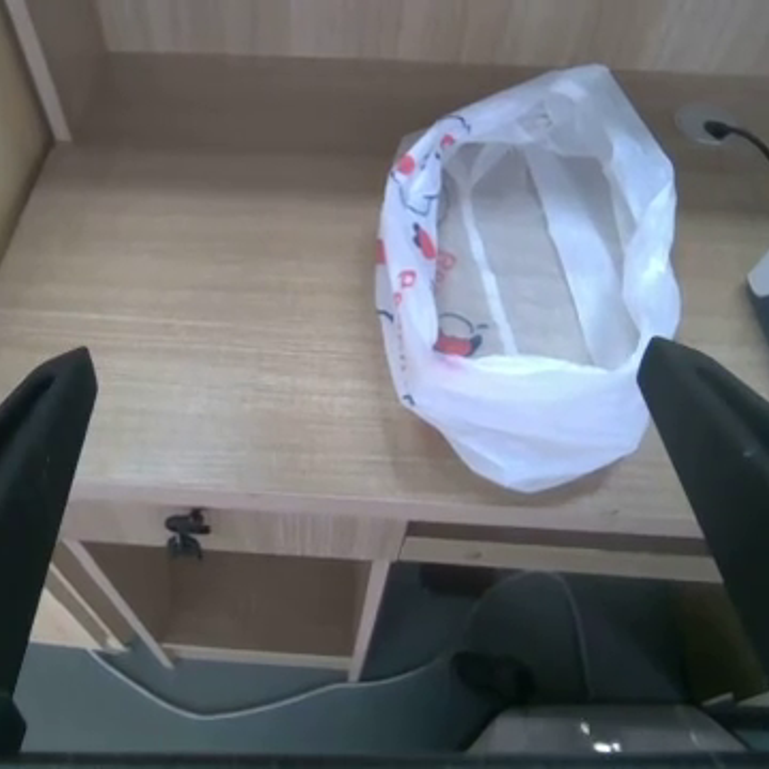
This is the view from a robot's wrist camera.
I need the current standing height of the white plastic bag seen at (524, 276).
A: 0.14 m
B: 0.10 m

B: 0.10 m

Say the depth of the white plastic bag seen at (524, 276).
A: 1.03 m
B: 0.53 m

B: 0.53 m

